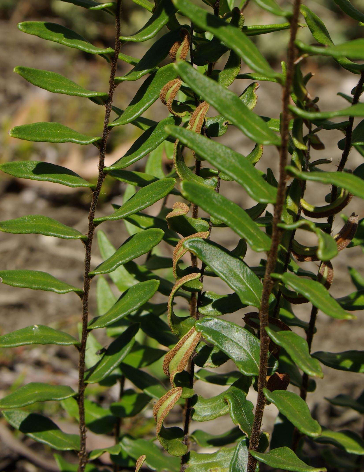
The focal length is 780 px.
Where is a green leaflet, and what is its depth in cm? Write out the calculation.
Pixel: (227, 105)
Endpoints: (178, 62), (278, 144)
Size in pixels = sqrt((278 - 178)^2 + (144 - 62)^2) = 129 px
Physical size ≈ 3.4 cm
Distance from the camera = focal length * physical size / size in pixels = 780 * 3.4 / 129 = 20.6 cm
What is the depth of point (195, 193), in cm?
20.6
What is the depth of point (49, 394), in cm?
27.6
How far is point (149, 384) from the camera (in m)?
0.302
